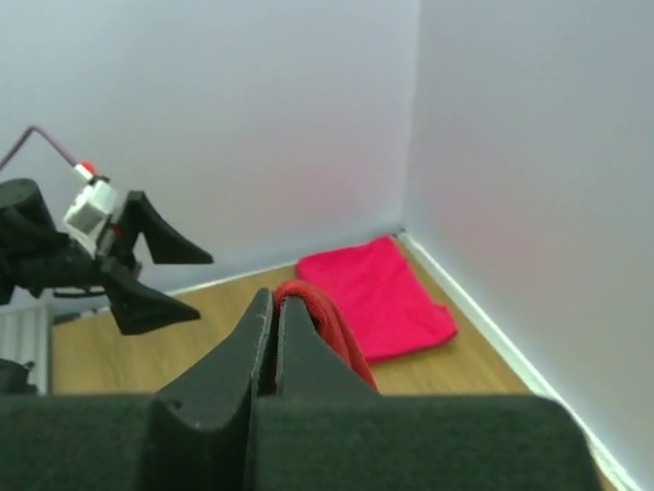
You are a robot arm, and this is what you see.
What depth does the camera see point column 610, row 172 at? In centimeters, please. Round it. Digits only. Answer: 66
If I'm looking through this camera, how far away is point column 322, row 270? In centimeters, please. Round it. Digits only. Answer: 103
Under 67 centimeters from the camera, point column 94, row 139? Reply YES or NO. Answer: NO.
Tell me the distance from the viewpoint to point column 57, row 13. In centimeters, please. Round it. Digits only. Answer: 72
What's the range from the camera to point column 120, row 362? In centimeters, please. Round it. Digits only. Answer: 89
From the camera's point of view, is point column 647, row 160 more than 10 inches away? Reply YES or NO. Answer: YES.
